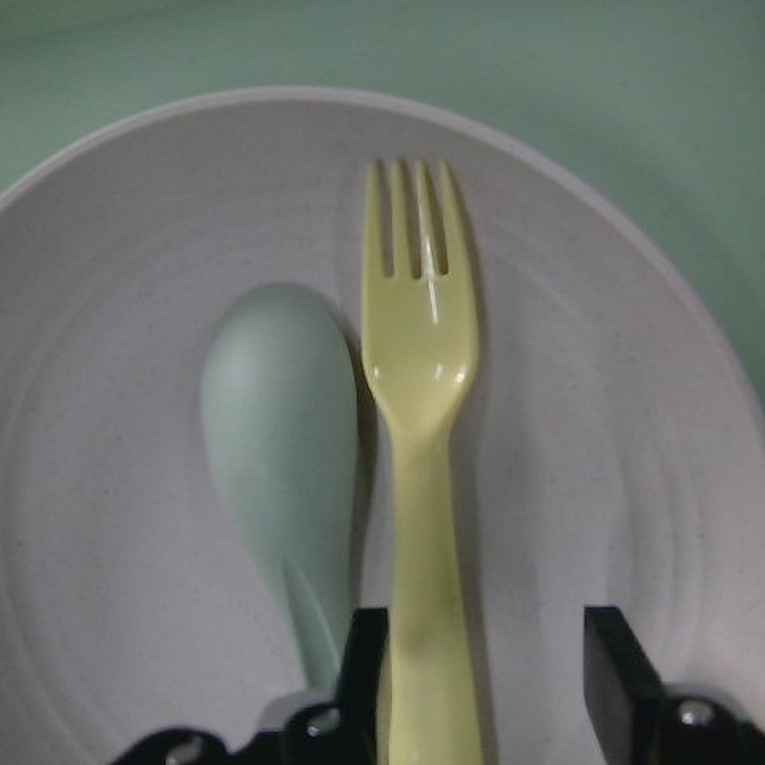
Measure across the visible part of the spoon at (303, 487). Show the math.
Real size ≈ 2.9 cm
Endpoints: (217, 487), (353, 487)
Size in the image = 353 - 217 = 136 px
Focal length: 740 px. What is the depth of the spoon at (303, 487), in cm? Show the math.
Depth = focal length × real size / size in the image = 740 × 2.9 / 136 = 15.8 cm
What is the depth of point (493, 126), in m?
0.164
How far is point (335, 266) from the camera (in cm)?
16.4
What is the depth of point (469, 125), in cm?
13.8
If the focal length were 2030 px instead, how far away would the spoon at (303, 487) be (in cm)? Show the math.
Depth = focal length × real size / size in the image = 2030 × 2.9 / 136 = 43.3 cm
